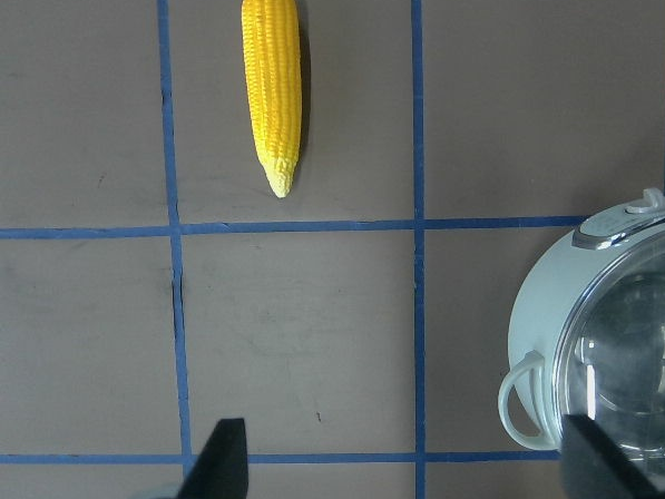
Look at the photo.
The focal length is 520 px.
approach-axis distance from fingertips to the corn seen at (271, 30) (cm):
30.1
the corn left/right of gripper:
left
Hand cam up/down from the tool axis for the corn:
up
